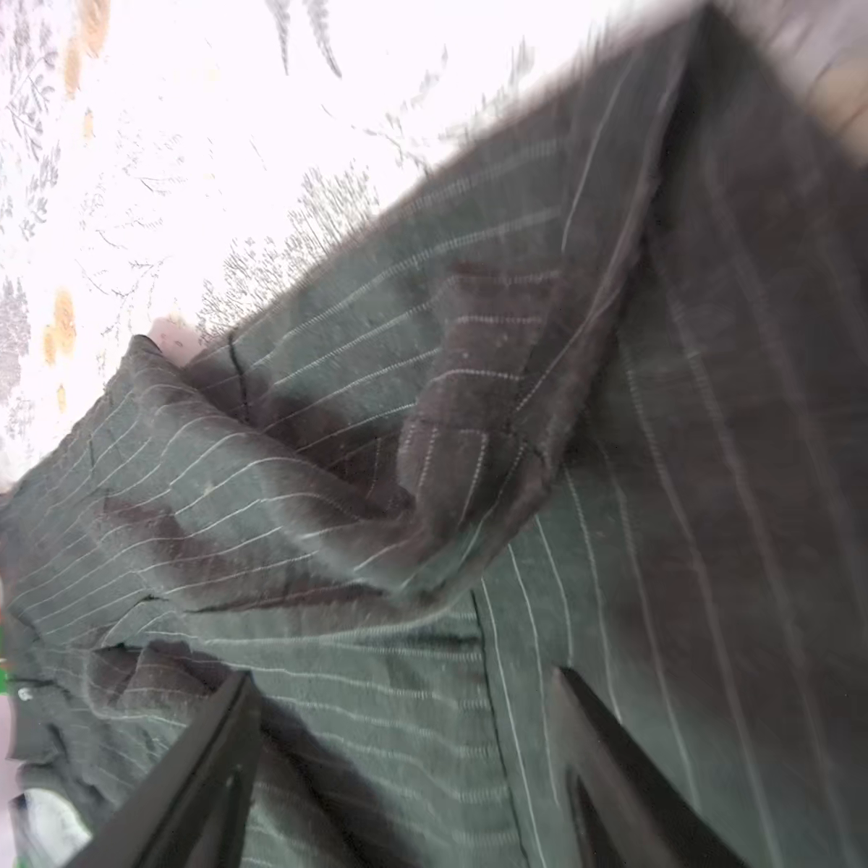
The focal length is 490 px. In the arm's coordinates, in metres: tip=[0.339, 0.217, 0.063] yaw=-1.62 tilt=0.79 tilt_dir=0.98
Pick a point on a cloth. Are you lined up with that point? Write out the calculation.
Cloth: at (621, 429)
Spot straight below the gripper: (515, 611)
Offset right in the picture ≈ 0.028 m
Offset up in the picture ≈ 0.048 m
Picture right, in the arm's axes = (cos(yaw), sin(yaw)) = (cos(-1.62), sin(-1.62)) = (-0.049, -0.999)
Picture up, in the arm's axes = (-sin(yaw), cos(yaw)) = (0.999, -0.049)
Move = offset right × picture right + offset up × picture up = 0.028 × (-0.049, -0.999) + 0.048 × (0.999, -0.049) = (0.047, -0.030) m
Target = tip + move = (0.339, 0.217) + (0.047, -0.030) = (0.386, 0.187) m
Distance to move = √(0.047² + (-0.030)²) = 0.056 m
Lined up (within 0.02 m)? 0.056 ≥ 0.02, so no
